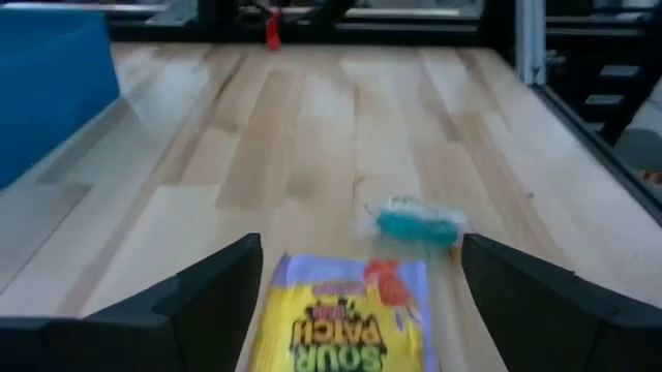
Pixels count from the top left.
how much further forward from the gripper tips to the teal candy at (403, 226)
Answer:
7.1 cm.
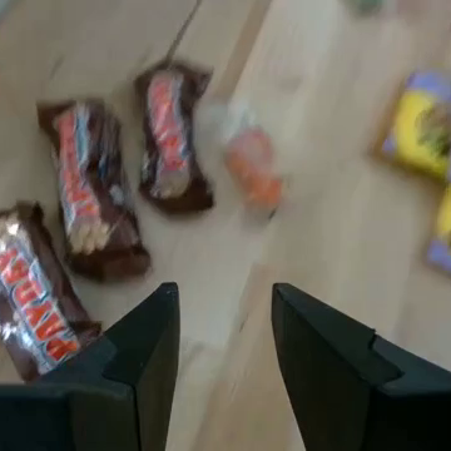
how much further forward from the gripper tips to the brown chocolate bar at (45, 326)
Answer:
4.7 cm.
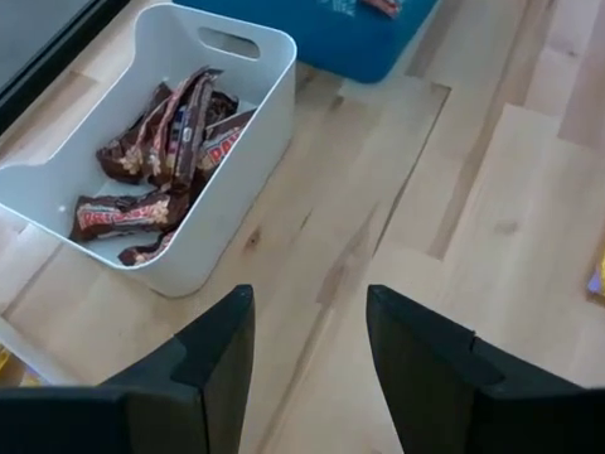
how much further forward from the gripper tips to the blue bin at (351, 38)
Answer:
25.9 cm.
